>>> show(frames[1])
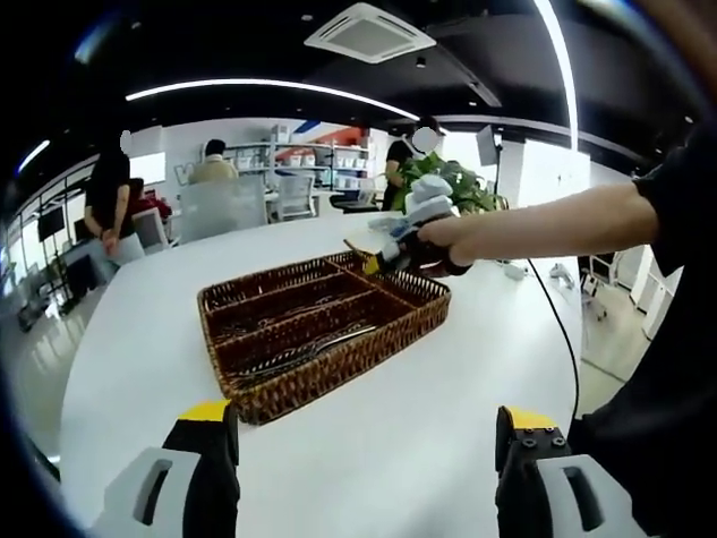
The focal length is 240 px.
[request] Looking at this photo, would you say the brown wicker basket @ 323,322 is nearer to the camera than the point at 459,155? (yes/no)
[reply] Yes
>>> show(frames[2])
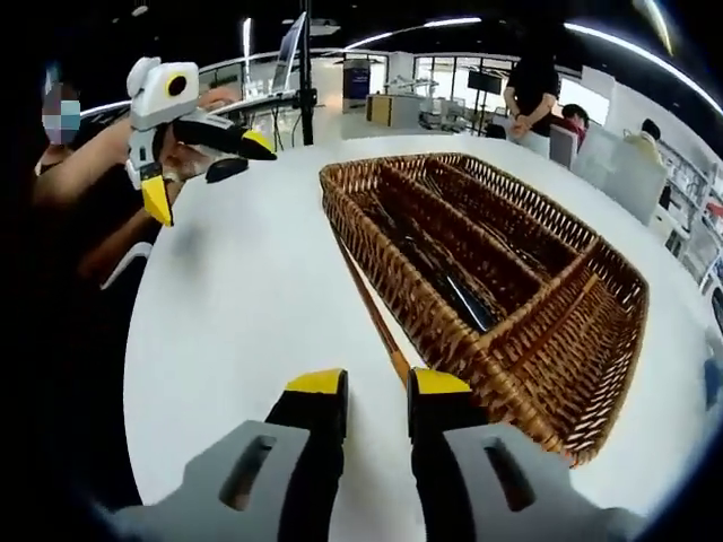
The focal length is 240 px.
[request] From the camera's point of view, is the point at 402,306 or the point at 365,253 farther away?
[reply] The point at 365,253
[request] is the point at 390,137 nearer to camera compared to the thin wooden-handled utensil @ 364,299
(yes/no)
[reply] No
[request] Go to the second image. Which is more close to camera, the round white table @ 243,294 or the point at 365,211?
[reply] The round white table @ 243,294
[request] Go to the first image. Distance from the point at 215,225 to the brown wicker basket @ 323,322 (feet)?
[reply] About 3.2 feet
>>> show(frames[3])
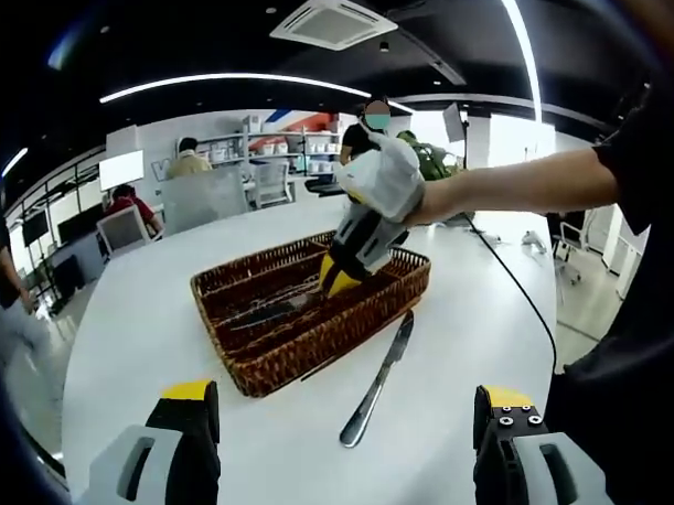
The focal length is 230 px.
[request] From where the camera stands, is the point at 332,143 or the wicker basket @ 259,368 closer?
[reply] The wicker basket @ 259,368
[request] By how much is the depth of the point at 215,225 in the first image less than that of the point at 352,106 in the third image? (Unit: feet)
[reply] 12.2 feet
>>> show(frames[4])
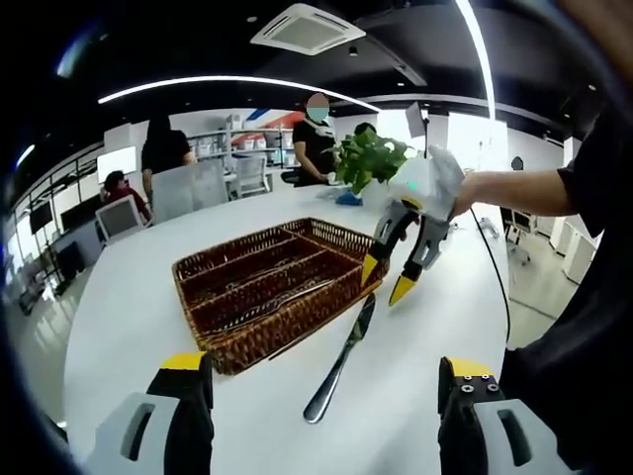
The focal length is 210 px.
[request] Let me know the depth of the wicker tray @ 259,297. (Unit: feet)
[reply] About 1.0 feet
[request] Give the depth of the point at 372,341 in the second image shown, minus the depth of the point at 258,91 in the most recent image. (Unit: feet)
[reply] -10.4 feet
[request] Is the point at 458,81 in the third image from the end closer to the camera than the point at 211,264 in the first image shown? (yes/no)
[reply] No
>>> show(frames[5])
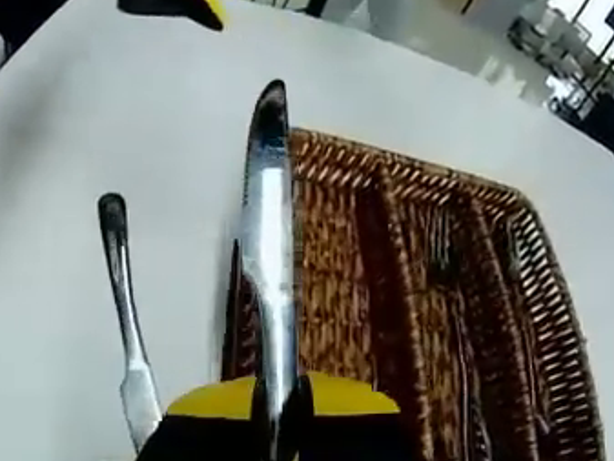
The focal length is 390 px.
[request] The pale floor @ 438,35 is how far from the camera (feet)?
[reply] About 10.0 feet
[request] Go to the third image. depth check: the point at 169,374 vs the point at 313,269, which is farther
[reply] The point at 313,269
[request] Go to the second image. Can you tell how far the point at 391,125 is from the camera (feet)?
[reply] About 14.0 feet
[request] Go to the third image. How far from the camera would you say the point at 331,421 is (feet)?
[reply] About 0.6 feet
